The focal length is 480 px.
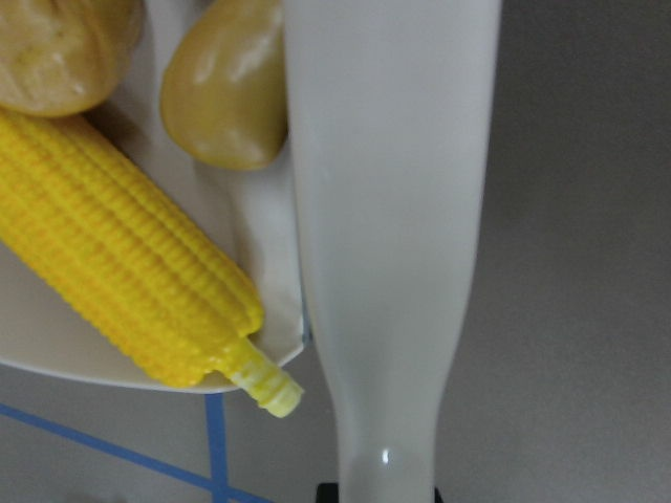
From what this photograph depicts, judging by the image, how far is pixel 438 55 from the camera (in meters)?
0.09

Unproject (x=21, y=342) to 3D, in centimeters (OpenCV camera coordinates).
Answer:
(-12.3, 3.6, 18.8)

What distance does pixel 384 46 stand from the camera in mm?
88

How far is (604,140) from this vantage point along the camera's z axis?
0.447 ft

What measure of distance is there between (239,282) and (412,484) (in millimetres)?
77

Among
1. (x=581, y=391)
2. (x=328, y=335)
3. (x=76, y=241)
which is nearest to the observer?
(x=328, y=335)

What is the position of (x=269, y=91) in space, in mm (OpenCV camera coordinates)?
(-17, -40, 122)

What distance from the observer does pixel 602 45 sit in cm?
12.6

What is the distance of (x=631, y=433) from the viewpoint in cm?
17.5

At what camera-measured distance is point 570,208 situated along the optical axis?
0.483ft

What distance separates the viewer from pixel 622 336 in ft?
0.53

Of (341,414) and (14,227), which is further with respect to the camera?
(14,227)

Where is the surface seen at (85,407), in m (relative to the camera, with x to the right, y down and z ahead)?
(-0.142, 0.089, 0.273)

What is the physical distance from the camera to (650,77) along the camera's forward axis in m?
0.13

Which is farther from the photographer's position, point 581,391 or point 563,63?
point 581,391

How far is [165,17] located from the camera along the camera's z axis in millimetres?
144

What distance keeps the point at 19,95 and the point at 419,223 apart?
0.11m

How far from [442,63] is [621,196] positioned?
84 millimetres

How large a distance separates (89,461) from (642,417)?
11.74 inches

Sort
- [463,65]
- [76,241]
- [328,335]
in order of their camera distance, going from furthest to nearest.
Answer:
[76,241]
[328,335]
[463,65]

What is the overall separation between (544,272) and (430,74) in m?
0.09

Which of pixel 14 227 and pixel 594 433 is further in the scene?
pixel 594 433

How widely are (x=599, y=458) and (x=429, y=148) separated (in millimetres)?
157
